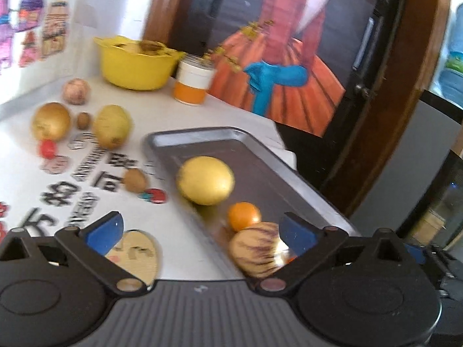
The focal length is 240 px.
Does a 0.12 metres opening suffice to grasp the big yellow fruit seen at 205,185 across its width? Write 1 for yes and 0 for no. 1
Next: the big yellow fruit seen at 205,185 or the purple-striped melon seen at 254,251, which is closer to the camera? purple-striped melon
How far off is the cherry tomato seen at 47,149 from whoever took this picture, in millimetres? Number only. 248
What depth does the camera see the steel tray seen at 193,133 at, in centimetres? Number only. 39.0
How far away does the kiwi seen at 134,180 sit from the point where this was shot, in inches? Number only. 9.9
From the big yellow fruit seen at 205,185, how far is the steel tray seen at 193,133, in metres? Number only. 0.156
